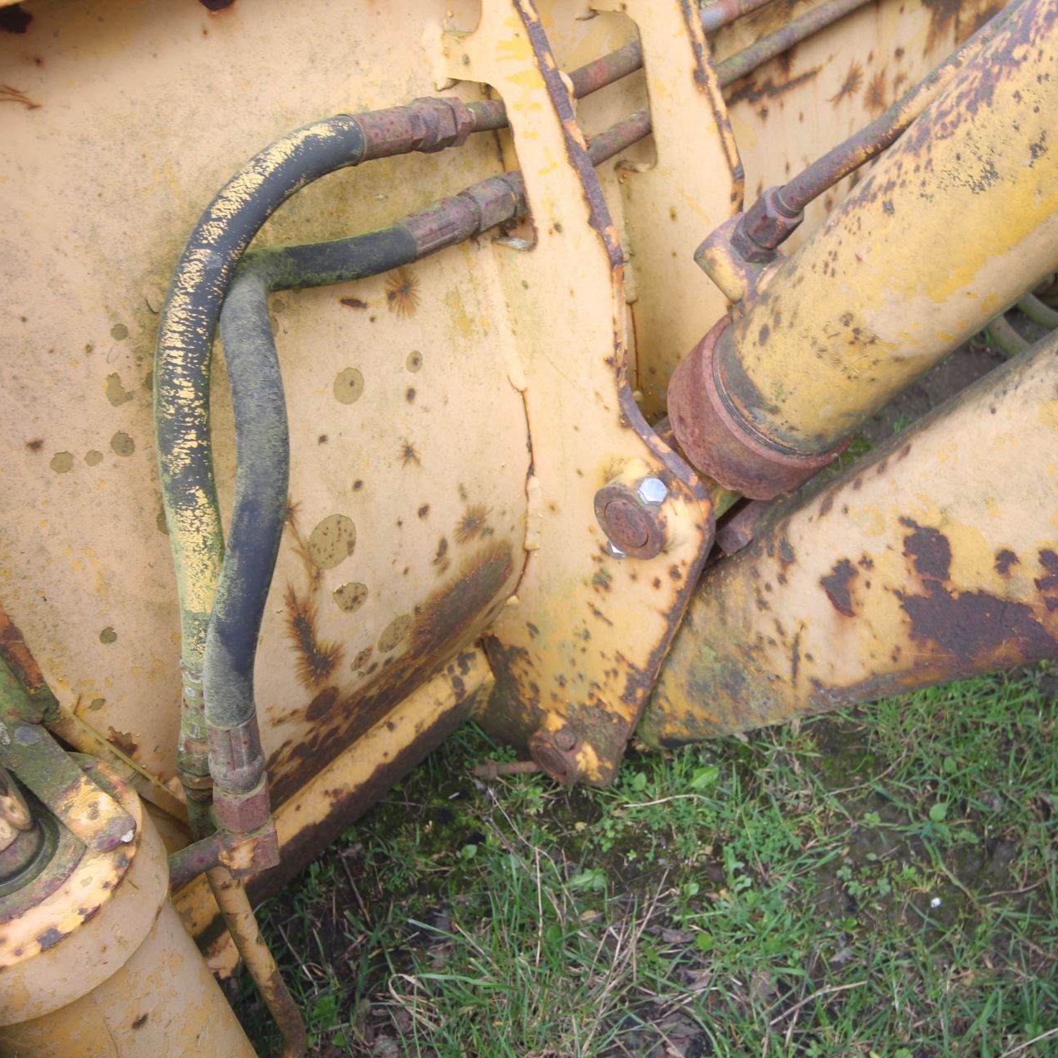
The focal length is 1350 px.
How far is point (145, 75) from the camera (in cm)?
67.5
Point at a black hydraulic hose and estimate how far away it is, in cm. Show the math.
Location: (188, 416)
Edge pixels: (194, 822), (296, 131)
Size in pixels = sqrt((296 - 194)^2 + (822 - 131)^2) = 698 px
Real size: about 36.0 cm
Distance from the camera = focal length * real size / size in pixels = 1350 * 36.0 / 698 = 69.6 cm
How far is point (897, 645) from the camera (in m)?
0.874
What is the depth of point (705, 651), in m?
1.016
